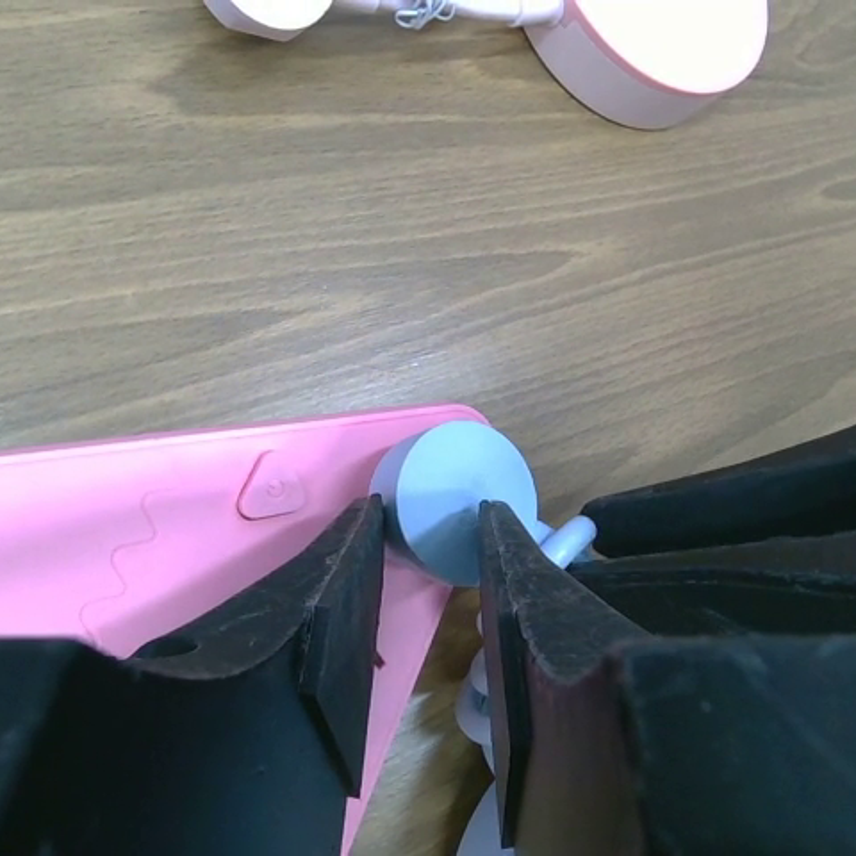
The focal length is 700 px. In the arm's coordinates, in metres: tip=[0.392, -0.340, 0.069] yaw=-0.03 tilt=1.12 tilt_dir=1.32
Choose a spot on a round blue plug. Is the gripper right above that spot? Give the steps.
Round blue plug: pixel (455, 505)
Going straight down, the gripper lands at: (430, 513)
Offset right in the image ≈ 0.004 m
Offset up in the image ≈ 0.001 m
Image right, in the arm's axes = (cos(yaw), sin(yaw)) = (cos(-0.03), sin(-0.03)) = (1.000, -0.030)
Image up, in the arm's axes = (-sin(yaw), cos(yaw)) = (0.030, 1.000)
Move = offset right · image right + offset up · image up = 0.004 · (1.000, -0.030) + 0.001 · (0.030, 1.000) = (0.004, 0.001) m
Goal = tip + move = (0.392, -0.340) + (0.004, 0.001) = (0.396, -0.339) m
Distance to move = √(0.004² + 0.001²) = 0.004 m
Lined up (within 0.02 m)? 0.004 < 0.02, so yes
